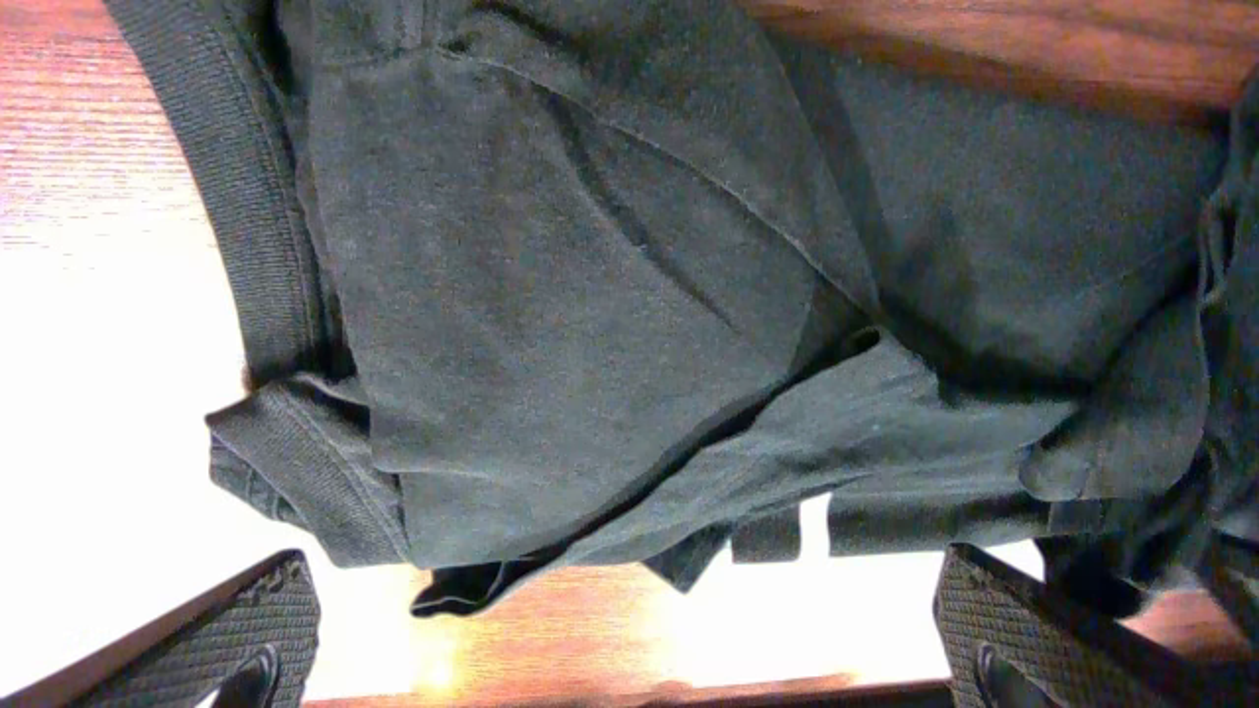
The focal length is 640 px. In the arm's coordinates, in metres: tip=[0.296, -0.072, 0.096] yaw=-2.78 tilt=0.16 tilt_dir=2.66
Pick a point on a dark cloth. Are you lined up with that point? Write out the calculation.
Dark cloth: at (675, 274)
Going straight down, the gripper lands at: (598, 339)
Gap right in the picture ≈ 0.019 m
Gap up in the picture ≈ 0.015 m
Picture right, in the arm's axes = (cos(yaw), sin(yaw)) = (cos(-2.78), sin(-2.78)) = (-0.935, -0.354)
Picture up, in the arm's axes = (-sin(yaw), cos(yaw)) = (0.354, -0.935)
Move = gap right × picture right + gap up × picture up = 0.019 × (-0.935, -0.354) + 0.015 × (0.354, -0.935) = (-0.012, -0.021) m
Target = tip + move = (0.296, -0.072) + (-0.012, -0.021) = (0.284, -0.093) m
Distance to move = √((-0.012)² + (-0.021)²) = 0.024 m
Lined up (within 0.02 m)? 0.024 ≥ 0.02, so no
